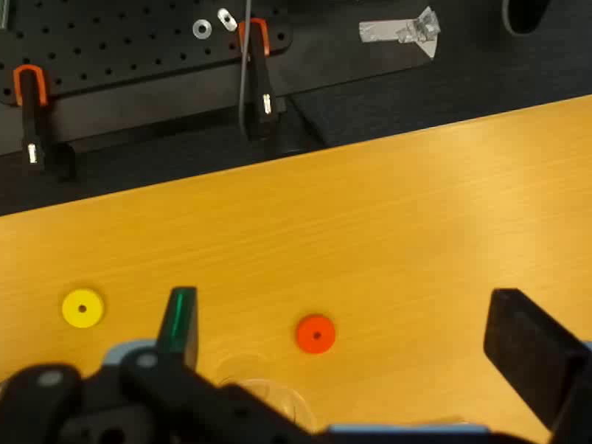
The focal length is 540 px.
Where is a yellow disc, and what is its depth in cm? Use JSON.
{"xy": [84, 307], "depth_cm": 49.9}
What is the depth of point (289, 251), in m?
0.51
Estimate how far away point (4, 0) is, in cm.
54.2
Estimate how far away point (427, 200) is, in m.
0.51
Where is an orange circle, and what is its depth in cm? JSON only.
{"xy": [314, 330], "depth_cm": 51.1}
